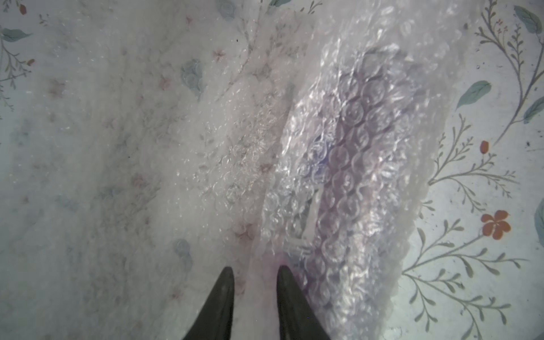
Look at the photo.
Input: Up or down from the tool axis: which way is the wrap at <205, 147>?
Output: up
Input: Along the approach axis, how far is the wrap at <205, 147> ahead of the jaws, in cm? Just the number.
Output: 7.0
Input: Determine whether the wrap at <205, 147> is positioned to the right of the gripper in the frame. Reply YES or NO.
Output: NO
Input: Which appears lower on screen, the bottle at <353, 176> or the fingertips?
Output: the fingertips
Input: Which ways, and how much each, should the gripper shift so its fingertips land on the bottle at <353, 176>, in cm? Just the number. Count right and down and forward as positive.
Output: +4.7, -4.2, +2.1
